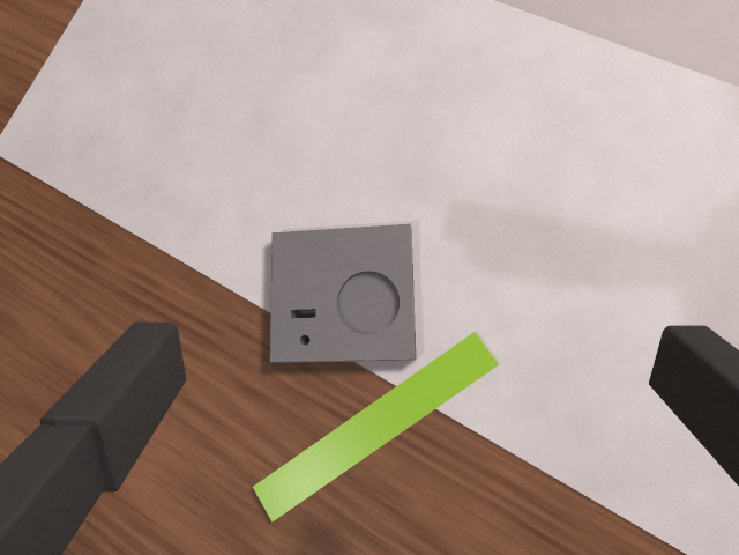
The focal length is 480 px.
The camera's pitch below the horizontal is 76°.
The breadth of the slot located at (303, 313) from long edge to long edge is 5mm.
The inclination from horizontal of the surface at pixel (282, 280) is 0°.
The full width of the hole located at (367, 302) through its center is 35mm.
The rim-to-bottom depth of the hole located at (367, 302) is 4mm.
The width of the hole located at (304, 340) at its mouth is 6mm.
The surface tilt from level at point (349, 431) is 0°.
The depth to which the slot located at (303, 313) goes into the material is 9mm.
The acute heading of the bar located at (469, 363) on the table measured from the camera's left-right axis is 34°.
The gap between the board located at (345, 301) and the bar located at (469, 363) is 6mm.
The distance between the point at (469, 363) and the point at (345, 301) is 76mm.
